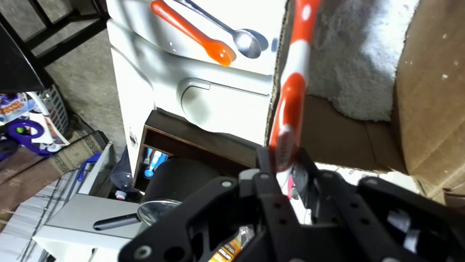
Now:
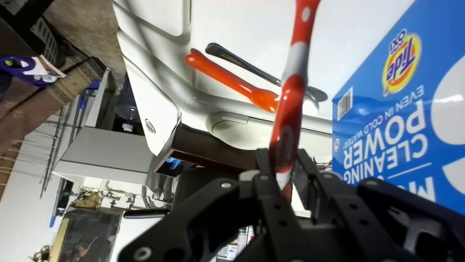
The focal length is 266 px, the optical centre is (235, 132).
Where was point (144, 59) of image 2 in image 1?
[126, 40]
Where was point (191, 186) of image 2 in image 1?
[162, 169]
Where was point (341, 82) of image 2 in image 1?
[272, 18]
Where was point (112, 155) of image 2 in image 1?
hidden
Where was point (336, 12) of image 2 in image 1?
out of view
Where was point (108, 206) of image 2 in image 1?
out of view
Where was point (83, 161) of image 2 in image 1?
[69, 226]
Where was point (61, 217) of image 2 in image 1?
out of view
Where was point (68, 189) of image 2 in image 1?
out of view
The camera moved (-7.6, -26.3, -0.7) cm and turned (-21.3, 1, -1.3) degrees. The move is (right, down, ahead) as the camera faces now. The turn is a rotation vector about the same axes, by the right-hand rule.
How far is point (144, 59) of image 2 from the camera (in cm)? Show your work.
In image 1: (126, 40)
Lens distortion: small
With the camera's turn undone = (126, 40) rotated by (21.3, -1, 1.3) degrees = (97, -99)
Parallax in y = -99 − 59 = -158 px
Pixels from centre = -99 − 132 = -231 px
Depth = (focal length × move down − pixels from centre × move ahead) ÷ parallax = (266 × (-26.3) − (-231) × (-0.7)) ÷ (-158) = (-6995.8 − 161.7) ÷ (-158) = -7157.5 ÷ (-158) = 45.3 cm
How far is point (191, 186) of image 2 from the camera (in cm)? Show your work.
In image 1: (162, 169)
Lens distortion: small
With the camera's turn undone = (162, 169) rotated by (21.3, -1, 1.3) degrees = (156, 67)
Parallax in y = 67 − 186 = -119 px
Pixels from centre = 67 − 132 = -65 px
Depth = (focal length × move down − pixels from centre × move ahead) ÷ parallax = (266 × (-26.3) − (-65) × (-0.7)) ÷ (-119) = (-6995.8 − 45.5) ÷ (-119) = -7041.3 ÷ (-119) = 59.2 cm
